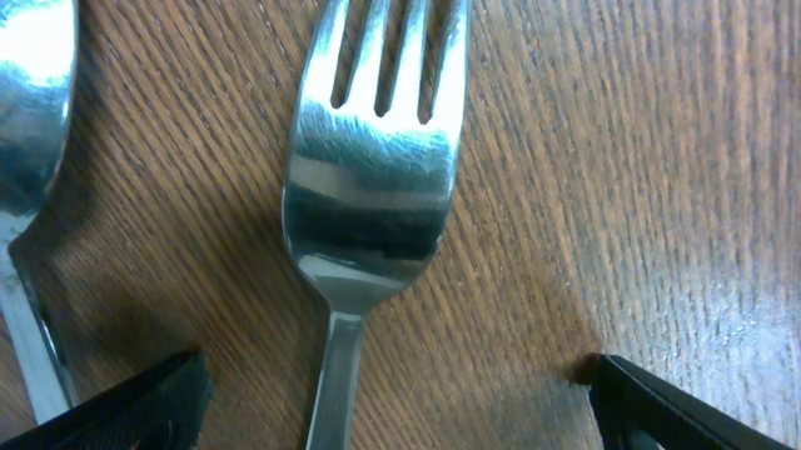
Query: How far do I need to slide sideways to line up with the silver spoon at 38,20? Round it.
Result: 6 centimetres to the left
